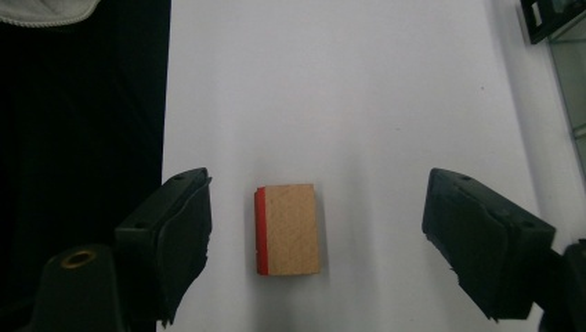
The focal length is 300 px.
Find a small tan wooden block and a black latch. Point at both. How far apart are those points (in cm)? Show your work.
Small tan wooden block: pixel (290, 228), depth ≈ 12.0 cm
Black latch: pixel (546, 18), depth ≈ 13.4 cm
Gap across the image ≈ 14.6 cm
Depth gap = 13.4 - 12.0 = 1.4 cm
Distance = sqrt(gap across the image^2 + depth gap^2) = sqrt(14.6^2 + 1.4^2) = 14.7 cm
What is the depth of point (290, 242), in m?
0.118
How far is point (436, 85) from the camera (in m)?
0.146
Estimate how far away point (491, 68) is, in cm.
14.6
